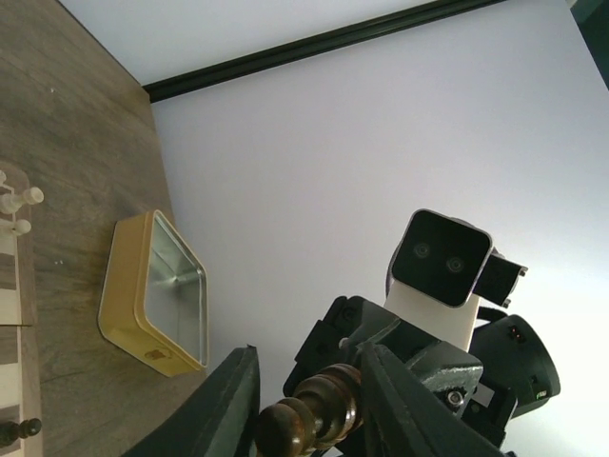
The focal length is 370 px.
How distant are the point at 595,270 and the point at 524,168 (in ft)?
0.803

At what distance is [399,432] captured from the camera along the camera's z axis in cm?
6.1

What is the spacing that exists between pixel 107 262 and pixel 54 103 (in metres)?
0.207

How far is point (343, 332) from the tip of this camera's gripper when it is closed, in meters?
0.108

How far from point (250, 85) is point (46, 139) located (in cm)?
50.0

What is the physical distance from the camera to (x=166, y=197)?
73.1 cm

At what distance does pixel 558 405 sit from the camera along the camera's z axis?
2.279 ft

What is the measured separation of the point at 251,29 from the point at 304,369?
730 millimetres

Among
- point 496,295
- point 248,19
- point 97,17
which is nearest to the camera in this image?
point 496,295

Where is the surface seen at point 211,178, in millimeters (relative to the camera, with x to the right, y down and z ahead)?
(-208, -115, 803)

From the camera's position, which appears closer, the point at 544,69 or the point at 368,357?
the point at 368,357

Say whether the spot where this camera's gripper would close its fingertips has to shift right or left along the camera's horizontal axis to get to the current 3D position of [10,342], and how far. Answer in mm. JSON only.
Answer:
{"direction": "left", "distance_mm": 226}

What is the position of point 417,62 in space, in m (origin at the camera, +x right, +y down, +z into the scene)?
(0.241, -0.374, 0.818)

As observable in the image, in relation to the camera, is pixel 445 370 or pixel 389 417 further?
pixel 445 370

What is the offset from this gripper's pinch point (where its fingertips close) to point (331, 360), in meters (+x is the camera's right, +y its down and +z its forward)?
(0.012, 0.035, 0.107)

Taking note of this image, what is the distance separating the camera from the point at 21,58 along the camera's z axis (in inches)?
16.52

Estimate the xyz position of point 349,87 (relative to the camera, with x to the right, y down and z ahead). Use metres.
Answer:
(0.091, -0.318, 0.818)

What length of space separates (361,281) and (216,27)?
570 millimetres

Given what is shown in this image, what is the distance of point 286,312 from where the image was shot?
2.468 feet

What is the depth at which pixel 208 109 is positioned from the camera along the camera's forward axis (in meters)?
0.832

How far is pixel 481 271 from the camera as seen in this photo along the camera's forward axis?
19.0 cm

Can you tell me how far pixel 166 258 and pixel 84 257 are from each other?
7.66 inches

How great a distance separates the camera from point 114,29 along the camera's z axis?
2.128 feet

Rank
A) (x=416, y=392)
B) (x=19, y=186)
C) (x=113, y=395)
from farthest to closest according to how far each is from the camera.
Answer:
(x=113, y=395), (x=19, y=186), (x=416, y=392)

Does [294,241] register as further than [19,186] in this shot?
Yes

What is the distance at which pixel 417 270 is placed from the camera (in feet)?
0.651

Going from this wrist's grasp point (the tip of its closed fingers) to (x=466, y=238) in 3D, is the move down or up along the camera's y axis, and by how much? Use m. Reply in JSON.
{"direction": "up", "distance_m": 0.031}
